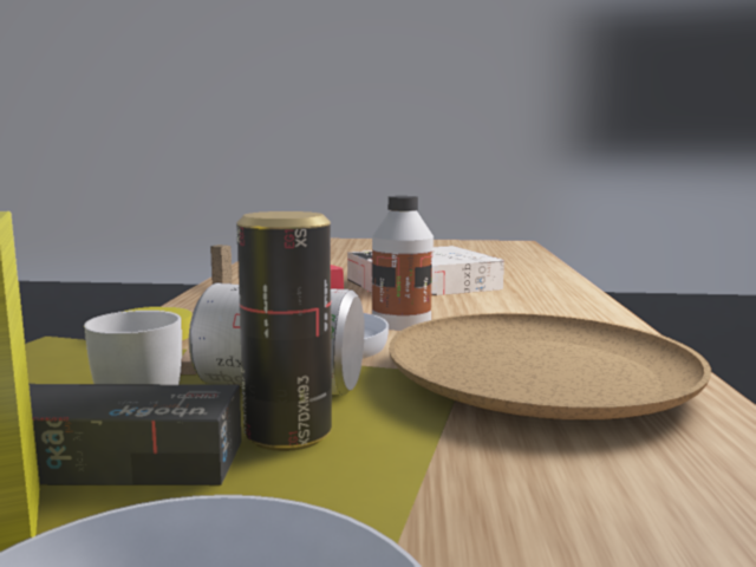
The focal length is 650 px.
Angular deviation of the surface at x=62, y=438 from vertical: 0 degrees
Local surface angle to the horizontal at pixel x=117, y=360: 87 degrees
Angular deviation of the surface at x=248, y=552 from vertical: 40 degrees
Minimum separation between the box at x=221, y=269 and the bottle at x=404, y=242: 9.2 inches
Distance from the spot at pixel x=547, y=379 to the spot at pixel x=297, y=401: 8.1 inches
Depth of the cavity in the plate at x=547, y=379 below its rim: 0.7 inches
